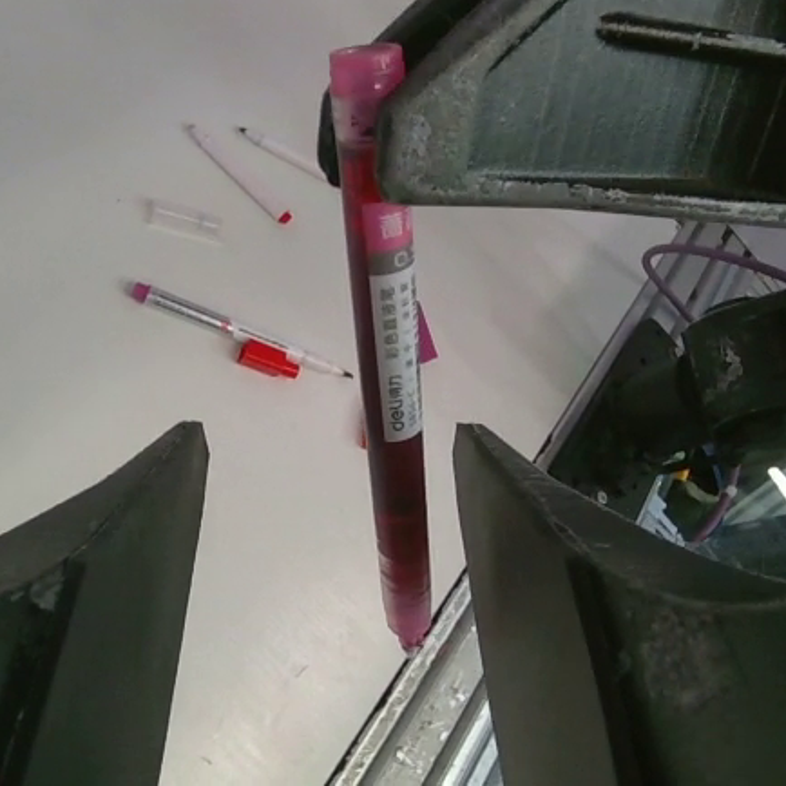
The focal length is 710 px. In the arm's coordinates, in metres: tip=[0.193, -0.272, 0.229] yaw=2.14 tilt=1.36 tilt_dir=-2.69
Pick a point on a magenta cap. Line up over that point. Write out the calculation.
Magenta cap: pixel (363, 71)
Going straight down, the gripper lands at: (113, 581)
Error right in the image ≈ -0.031 m (measured in the arm's xy plane; from this camera angle, the point appears right of the landing spot)
Error up in the image ≈ 0.021 m
Image right, in the arm's axes = (cos(yaw), sin(yaw)) = (cos(2.14), sin(2.14)) = (-0.539, 0.842)
Image up, in the arm's axes = (-sin(yaw), cos(yaw)) = (-0.842, -0.539)
Move = error right * image right + error up * image up = -0.031 * (-0.539, 0.842) + 0.021 * (-0.842, -0.539) = (-0.001, -0.037) m
Goal = tip + move = (0.193, -0.272) + (-0.001, -0.037) = (0.192, -0.309) m
Distance to move = sqrt((-0.001)^2 + (-0.037)^2) = 0.037 m
Lined up to begin with (within 0.02 m)? 0.037 >= 0.02, so no
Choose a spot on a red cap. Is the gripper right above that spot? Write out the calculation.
Red cap: pixel (259, 355)
Going straight down, the gripper lands at: (113, 581)
Error right in the image ≈ 0.062 m
Error up in the image ≈ 0.123 m
Image right, in the arm's axes = (cos(yaw), sin(yaw)) = (cos(2.14), sin(2.14)) = (-0.539, 0.842)
Image up, in the arm's axes = (-sin(yaw), cos(yaw)) = (-0.842, -0.539)
Move = error right * image right + error up * image up = 0.062 * (-0.539, 0.842) + 0.123 * (-0.842, -0.539) = (-0.137, -0.014) m
Goal = tip + move = (0.193, -0.272) + (-0.137, -0.014) = (0.056, -0.286) m
Distance to move = sqrt((-0.137)^2 + (-0.014)^2) = 0.138 m
Lined up (within 0.02 m)? 0.138 >= 0.02, so no
